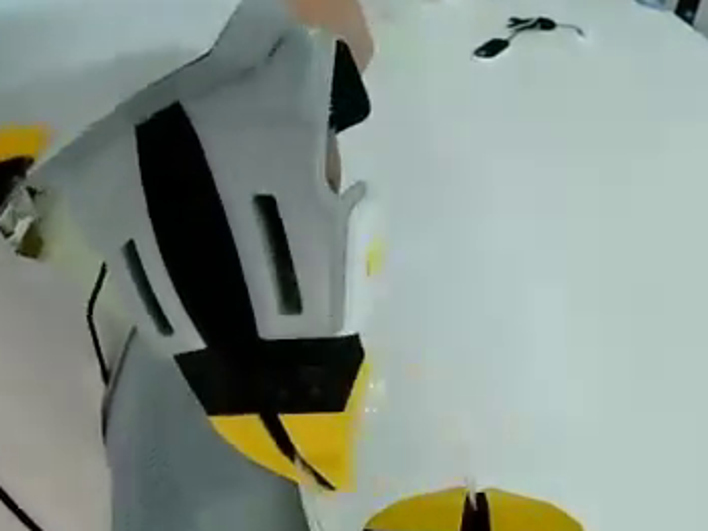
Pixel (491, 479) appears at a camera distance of 32.3 centimeters.
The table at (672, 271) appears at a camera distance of 41.4 centimeters.
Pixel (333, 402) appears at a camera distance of 10.2 centimeters.
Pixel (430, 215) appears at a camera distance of 51.8 centimeters.
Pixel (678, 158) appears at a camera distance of 54.0 centimeters.
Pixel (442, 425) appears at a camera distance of 36.2 centimeters.
